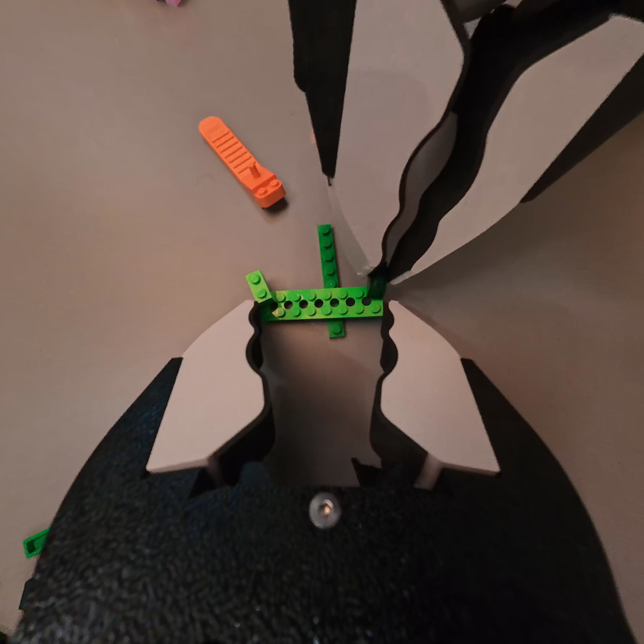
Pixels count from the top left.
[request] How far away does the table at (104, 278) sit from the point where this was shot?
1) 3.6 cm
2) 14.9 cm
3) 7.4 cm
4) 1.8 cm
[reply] 2)
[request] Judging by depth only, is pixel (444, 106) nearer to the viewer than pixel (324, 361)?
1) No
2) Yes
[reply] 2)
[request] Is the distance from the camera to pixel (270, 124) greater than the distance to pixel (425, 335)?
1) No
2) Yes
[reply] 2)
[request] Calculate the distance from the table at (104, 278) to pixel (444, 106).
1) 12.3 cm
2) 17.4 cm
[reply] 2)
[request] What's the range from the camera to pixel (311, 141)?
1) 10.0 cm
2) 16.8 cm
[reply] 2)
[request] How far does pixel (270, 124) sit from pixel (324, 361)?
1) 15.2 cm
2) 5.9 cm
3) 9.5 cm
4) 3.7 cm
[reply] 1)
